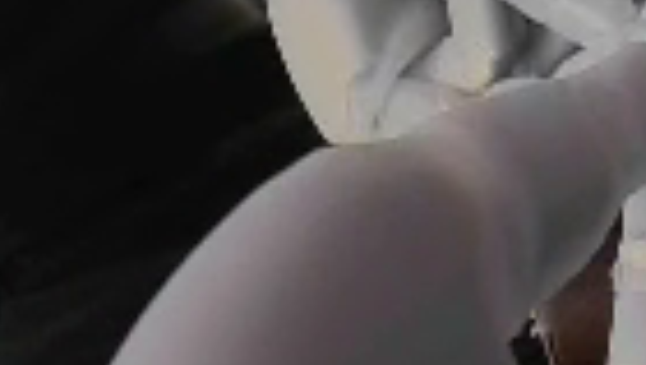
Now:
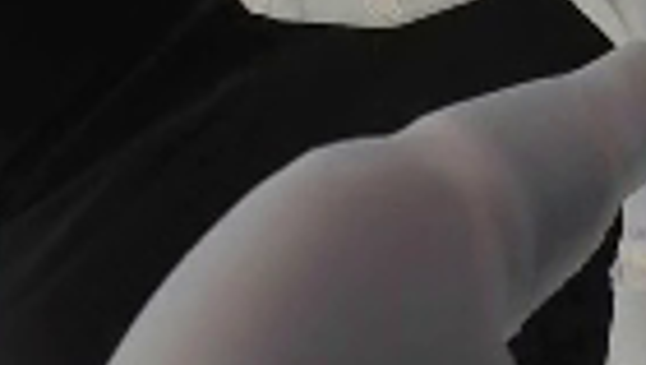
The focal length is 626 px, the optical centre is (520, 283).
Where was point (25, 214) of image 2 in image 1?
[31, 296]
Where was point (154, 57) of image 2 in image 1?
[172, 190]
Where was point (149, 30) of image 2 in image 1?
[171, 164]
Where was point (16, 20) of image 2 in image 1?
[51, 120]
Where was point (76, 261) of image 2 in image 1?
[76, 358]
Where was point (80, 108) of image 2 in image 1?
[98, 213]
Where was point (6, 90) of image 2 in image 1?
[32, 177]
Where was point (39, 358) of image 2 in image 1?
out of view
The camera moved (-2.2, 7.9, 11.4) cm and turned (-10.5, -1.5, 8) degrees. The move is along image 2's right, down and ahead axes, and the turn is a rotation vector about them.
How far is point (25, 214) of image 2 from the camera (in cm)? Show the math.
In image 1: (31, 296)
Lens distortion: too large to triangulate
Depth ≈ 123.2 cm
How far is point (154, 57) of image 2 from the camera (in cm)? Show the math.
In image 1: (172, 190)
Lens distortion: too large to triangulate
Depth ≈ 107.3 cm
